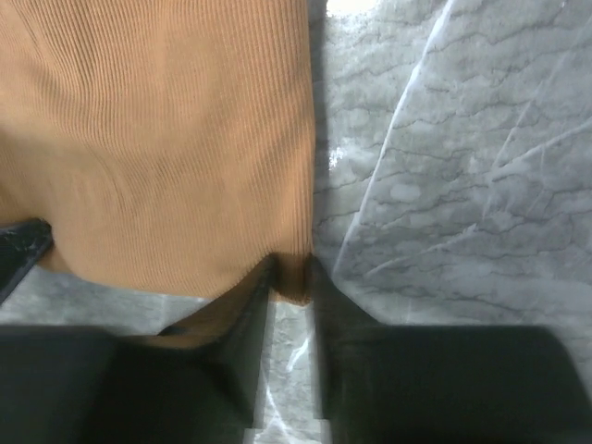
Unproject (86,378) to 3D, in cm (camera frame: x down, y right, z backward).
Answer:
(1.4, -1.9, -3.1)

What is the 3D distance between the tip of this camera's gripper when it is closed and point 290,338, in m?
0.049

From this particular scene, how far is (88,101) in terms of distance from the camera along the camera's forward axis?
0.462 ft

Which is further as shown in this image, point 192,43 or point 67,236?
point 67,236

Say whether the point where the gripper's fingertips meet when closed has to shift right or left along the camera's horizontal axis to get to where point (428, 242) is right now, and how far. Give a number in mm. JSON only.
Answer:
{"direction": "right", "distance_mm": 51}

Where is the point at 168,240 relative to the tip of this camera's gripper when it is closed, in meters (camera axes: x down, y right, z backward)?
(-0.009, -0.057, -0.018)

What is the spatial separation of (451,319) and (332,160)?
0.078 meters

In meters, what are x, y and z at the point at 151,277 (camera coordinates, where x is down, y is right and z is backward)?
(0.028, -0.075, -0.179)

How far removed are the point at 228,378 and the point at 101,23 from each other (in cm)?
12.9

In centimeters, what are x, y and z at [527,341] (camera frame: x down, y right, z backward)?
(1.1, 2.1, -3.3)

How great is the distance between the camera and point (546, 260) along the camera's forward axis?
12.1 centimetres

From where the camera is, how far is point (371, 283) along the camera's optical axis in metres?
0.149

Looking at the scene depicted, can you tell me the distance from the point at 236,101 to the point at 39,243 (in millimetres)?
142

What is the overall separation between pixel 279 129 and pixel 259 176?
0.066 ft

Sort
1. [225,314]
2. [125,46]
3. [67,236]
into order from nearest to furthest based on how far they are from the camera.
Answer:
[225,314]
[125,46]
[67,236]

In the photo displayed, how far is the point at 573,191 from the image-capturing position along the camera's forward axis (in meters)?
0.110

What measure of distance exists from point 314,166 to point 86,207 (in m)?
0.115

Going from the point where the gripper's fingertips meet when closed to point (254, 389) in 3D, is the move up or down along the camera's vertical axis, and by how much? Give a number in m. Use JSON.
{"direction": "down", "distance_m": 0.030}

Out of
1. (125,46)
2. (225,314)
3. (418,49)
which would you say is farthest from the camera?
(125,46)

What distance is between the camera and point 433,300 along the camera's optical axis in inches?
5.60

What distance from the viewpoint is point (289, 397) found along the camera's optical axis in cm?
19.8

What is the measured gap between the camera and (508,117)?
0.352ft

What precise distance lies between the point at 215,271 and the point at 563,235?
0.136 meters

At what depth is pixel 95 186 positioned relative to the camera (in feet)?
0.538

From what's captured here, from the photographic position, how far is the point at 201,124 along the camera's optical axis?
13.4 cm

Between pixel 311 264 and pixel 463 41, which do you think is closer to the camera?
pixel 463 41

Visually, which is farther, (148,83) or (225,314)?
(148,83)
